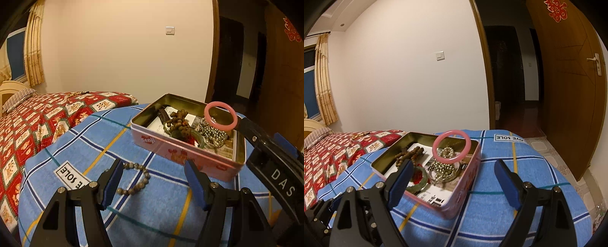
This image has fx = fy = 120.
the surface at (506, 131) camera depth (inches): 12.3
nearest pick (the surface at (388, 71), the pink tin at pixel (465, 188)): pink tin at pixel (465, 188)
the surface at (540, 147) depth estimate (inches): 42.4
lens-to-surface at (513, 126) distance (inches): 66.3
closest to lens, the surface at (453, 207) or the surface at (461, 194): surface at (453, 207)
